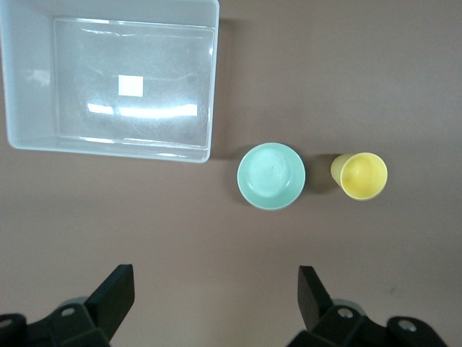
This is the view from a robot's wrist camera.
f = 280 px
The box seen at <167, 73> is where the bowl seen at <272, 175> has to end up. Which way does it move, left or right? left
Which vertical direction in the frame gets the bowl seen at <272, 175> over to the box seen at <167, 73>? up
In camera-relative terms, what left/right, up/down and forward/back movement carries the box seen at <167, 73> to the position of the cup seen at <360, 175>? Report lengths in mm. Positive means right and up and forward. +349, -185, -5
